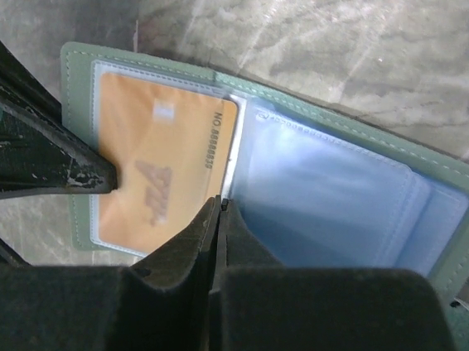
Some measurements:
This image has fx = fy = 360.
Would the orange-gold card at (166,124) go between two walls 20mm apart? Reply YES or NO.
NO

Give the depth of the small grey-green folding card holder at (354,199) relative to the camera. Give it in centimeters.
About 11.6cm

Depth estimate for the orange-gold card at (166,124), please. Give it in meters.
About 0.145m

